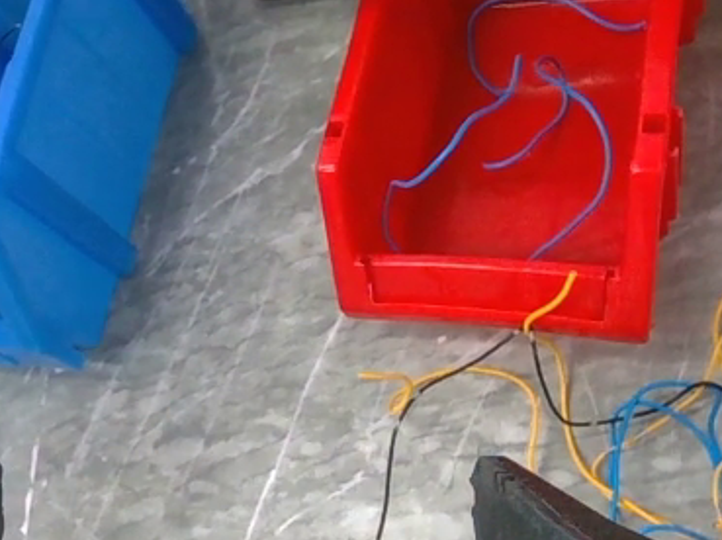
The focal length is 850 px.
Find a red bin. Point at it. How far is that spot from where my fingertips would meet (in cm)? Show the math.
Where the fingertips would meet: pixel (230, 471), depth: about 14.9 cm
Red bin: pixel (484, 292), depth: about 32.3 cm
Forward = object depth - fingertip depth = 32.3 - 14.9 = 17.4 cm
Right of the fingertips: about 9.0 cm
Down from the fingertips: about -4.6 cm
Total distance = sqrt(forward^2 + right^2 + down^2) = sqrt(17.4^2 + 9.0^2 + (-4.6)^2) = 20.1 cm
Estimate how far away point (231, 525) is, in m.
0.38
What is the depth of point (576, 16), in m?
0.38
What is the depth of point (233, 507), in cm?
38.2
